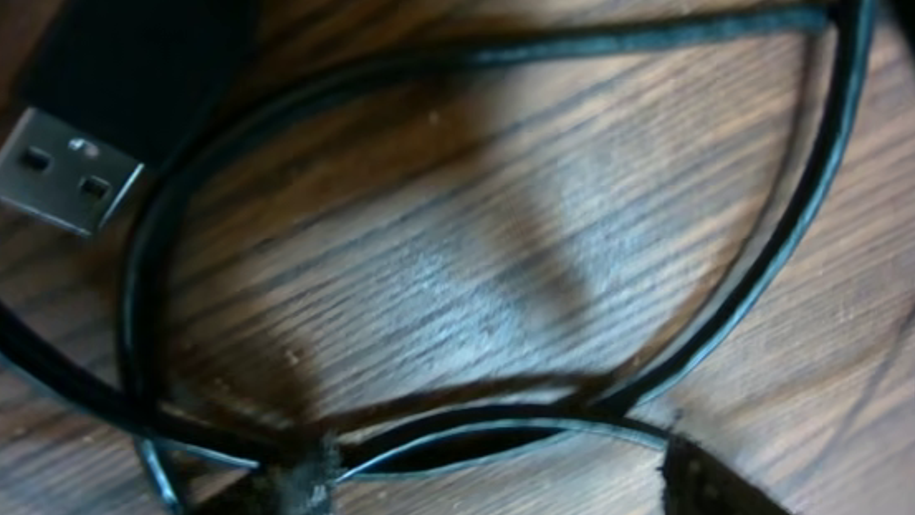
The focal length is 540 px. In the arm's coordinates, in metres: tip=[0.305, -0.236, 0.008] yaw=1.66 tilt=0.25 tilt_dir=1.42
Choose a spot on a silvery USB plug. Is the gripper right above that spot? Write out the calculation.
Silvery USB plug: at (58, 163)
Spot straight below the gripper: (481, 397)
Error right in the image ≈ -0.052 m
Error up in the image ≈ 0.056 m
Image right, in the arm's axes = (cos(yaw), sin(yaw)) = (cos(1.66), sin(1.66)) = (-0.089, 0.996)
Image up, in the arm's axes = (-sin(yaw), cos(yaw)) = (-0.996, -0.089)
Move = error right × image right + error up × image up = -0.052 × (-0.089, 0.996) + 0.056 × (-0.996, -0.089) = (-0.051, -0.057) m
Goal = tip + move = (0.305, -0.236) + (-0.051, -0.057) = (0.254, -0.293) m
Length of the move = √((-0.051)² + (-0.057)²) = 0.076 m
Lined up (within 0.02 m)? 0.076 ≥ 0.02, so no
